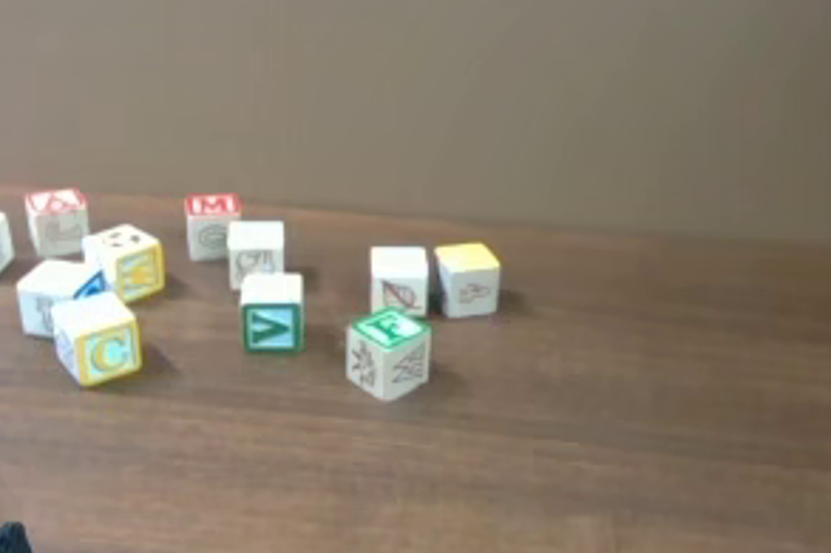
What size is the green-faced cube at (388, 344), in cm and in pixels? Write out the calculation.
Real span ≈ 4.2 cm
Edge pixels: (388, 310), (388, 398)
Apparent span = 398 − 310 = 88 px
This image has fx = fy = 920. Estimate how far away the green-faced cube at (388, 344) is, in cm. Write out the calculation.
Distance from the camera = focal length × real span ÷ apparent span = 920 × 4.2 ÷ 88 = 43.9 cm
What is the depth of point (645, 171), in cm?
62.7
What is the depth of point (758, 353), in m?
0.508
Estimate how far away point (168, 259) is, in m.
0.551
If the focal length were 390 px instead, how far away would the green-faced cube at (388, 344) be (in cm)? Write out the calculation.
Distance from the camera = focal length × real span ÷ apparent span = 390 × 4.2 ÷ 88 = 18.6 cm
